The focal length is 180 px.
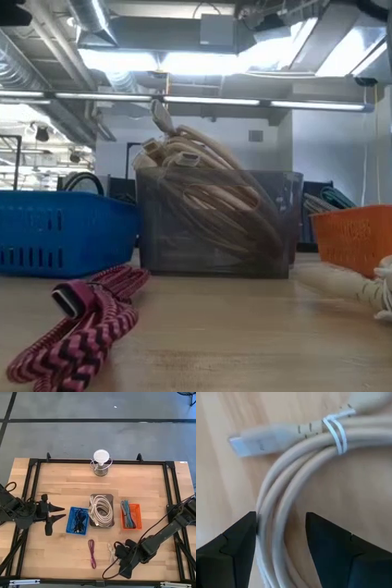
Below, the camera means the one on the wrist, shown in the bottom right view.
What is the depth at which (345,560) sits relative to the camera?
0.222 ft

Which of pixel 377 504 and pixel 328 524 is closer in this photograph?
pixel 328 524

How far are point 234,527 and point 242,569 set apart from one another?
0.019 meters

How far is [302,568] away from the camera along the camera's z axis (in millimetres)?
121

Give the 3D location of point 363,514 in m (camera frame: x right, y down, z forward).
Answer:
(0.041, 0.014, 0.114)

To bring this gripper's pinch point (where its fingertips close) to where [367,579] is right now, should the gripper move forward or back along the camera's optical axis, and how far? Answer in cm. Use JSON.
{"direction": "back", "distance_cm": 5.2}

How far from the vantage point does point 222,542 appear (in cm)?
6.4

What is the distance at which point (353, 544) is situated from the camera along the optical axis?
7.1cm

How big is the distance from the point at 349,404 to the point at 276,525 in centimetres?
7.7

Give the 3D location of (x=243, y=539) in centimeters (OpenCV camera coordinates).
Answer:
(-2.0, 2.0, 6.8)

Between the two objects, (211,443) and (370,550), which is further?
(211,443)

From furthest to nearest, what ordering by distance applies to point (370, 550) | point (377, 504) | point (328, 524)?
point (377, 504), point (328, 524), point (370, 550)

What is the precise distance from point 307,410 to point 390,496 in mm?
72

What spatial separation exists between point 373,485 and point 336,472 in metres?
0.022

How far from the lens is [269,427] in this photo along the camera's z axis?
9.7cm

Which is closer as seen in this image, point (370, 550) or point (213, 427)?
point (370, 550)

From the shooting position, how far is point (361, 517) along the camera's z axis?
0.373ft

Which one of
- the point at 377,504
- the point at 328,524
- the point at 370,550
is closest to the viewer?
the point at 370,550

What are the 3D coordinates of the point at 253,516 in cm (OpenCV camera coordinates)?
(-2.2, 1.5, 9.4)

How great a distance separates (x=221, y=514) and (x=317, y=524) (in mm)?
78

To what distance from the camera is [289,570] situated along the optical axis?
111 mm

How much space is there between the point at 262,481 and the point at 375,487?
0.231 ft

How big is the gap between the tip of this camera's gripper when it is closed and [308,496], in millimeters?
23

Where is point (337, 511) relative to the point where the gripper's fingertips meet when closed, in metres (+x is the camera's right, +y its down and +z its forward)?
(0.033, -0.005, 0.007)

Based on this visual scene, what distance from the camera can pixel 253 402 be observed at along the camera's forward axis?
122mm

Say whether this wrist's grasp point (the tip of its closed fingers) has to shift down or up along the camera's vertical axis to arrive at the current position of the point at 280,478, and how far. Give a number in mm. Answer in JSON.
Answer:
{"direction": "up", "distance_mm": 24}

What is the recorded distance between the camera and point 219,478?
0.423ft
